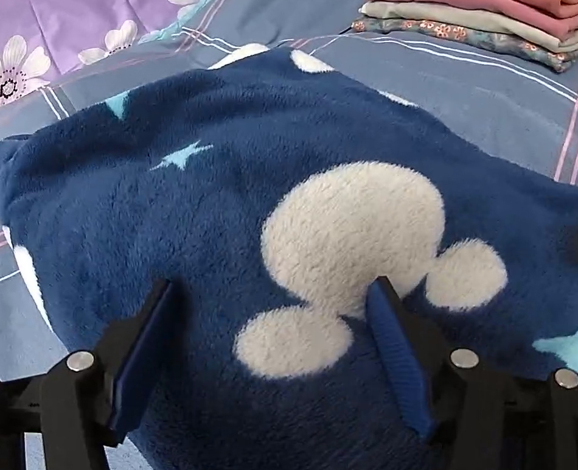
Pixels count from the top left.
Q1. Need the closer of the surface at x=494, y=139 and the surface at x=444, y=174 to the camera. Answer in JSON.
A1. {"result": "surface at x=444, y=174"}

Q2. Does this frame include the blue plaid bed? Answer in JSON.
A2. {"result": true}

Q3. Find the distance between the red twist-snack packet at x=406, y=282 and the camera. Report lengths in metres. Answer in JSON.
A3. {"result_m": null}

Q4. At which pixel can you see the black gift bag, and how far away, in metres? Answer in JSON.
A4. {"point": null, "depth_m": null}

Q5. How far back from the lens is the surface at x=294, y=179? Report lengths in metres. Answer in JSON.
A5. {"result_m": 0.132}

